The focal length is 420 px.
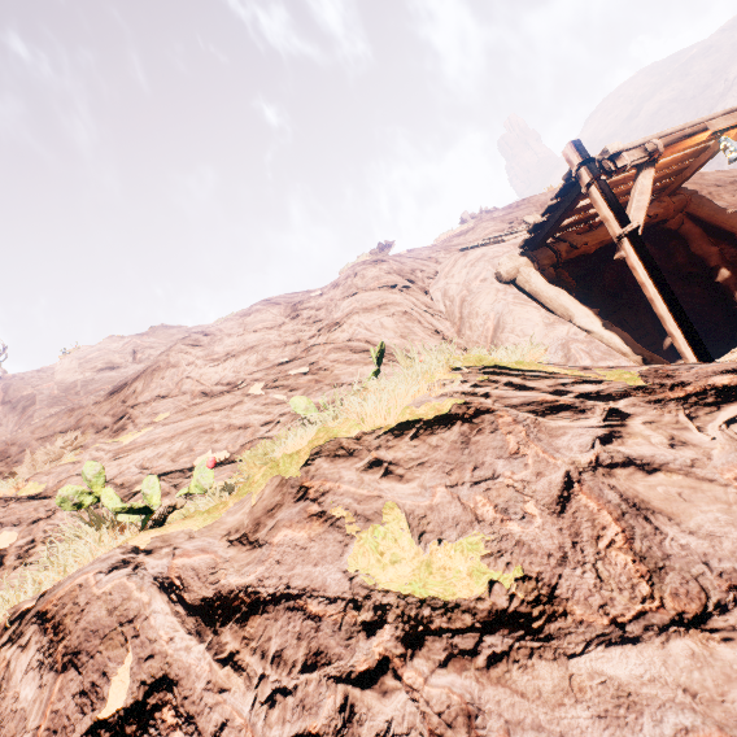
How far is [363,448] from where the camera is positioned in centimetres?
182

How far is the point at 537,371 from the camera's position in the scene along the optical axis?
2091 millimetres

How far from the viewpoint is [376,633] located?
1.06 meters

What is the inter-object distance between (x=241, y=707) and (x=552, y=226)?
8.14 metres

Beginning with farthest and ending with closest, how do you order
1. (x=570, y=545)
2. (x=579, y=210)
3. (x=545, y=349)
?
1. (x=579, y=210)
2. (x=545, y=349)
3. (x=570, y=545)

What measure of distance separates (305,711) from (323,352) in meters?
7.01

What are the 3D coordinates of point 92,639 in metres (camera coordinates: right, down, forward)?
(-0.88, 0.87, 1.34)

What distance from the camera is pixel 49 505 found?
5535 mm

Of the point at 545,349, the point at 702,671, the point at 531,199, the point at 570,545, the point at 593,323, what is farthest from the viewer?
the point at 531,199

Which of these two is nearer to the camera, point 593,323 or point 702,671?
point 702,671

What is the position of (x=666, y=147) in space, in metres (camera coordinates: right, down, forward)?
(4.53, -3.35, 6.24)

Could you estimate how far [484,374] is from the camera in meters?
2.17

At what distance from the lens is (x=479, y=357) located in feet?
7.79

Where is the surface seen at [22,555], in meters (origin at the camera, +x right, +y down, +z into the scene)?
(-3.75, 2.05, 4.61)

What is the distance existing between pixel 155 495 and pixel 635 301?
1164cm

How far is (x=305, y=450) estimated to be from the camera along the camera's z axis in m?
1.98

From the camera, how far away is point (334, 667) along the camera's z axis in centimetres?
101

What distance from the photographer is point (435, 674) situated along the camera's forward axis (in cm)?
94

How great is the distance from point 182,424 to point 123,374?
27.5 meters

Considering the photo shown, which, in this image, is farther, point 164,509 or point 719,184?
point 719,184

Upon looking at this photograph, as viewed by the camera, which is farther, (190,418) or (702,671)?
(190,418)

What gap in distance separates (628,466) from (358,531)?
0.88 metres

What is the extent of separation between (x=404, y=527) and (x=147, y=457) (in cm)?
564
